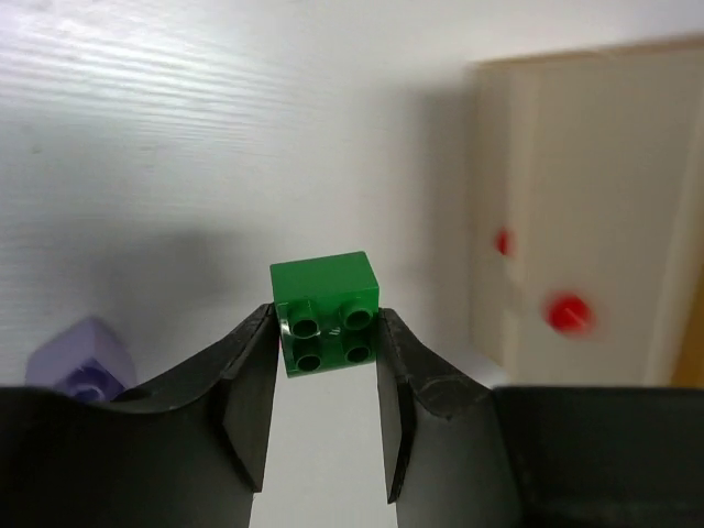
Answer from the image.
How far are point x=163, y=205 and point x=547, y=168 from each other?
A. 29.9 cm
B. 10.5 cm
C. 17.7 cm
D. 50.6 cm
C.
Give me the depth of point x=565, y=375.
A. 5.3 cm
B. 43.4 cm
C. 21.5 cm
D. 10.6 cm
C.
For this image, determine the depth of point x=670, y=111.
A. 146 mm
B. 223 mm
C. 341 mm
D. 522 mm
A.
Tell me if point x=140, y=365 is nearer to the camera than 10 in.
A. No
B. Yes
B.
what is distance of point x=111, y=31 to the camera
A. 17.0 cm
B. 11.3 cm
A.
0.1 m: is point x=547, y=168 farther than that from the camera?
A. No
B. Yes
B.
